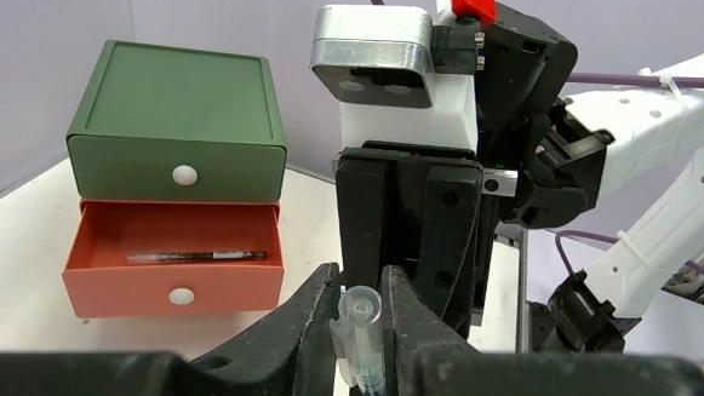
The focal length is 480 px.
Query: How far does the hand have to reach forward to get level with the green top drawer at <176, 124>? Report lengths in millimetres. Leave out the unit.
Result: 269
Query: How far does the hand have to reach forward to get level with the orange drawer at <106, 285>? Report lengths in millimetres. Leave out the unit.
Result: 133
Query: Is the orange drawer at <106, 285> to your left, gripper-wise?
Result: Yes.
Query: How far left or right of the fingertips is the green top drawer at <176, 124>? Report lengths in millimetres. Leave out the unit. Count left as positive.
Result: 186
